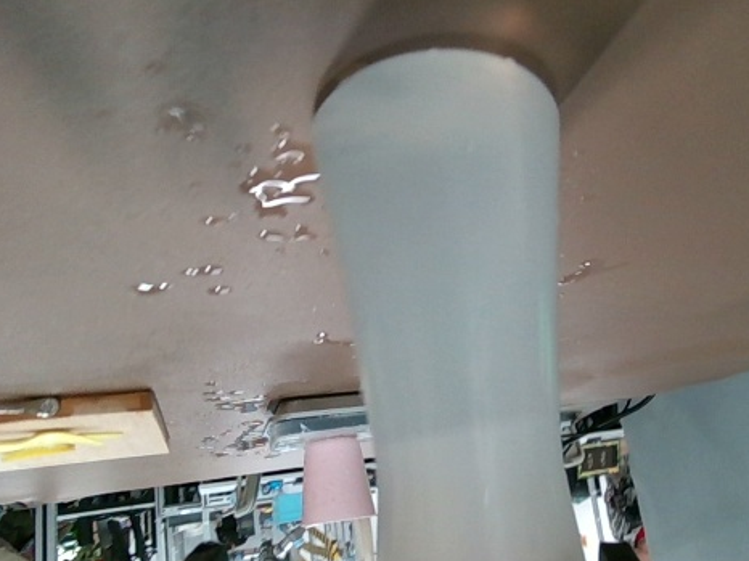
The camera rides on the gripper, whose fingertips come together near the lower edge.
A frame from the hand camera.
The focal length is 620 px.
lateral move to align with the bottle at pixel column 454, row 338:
right: 0.4 in
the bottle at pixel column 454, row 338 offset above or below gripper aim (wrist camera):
up: 2.3 in
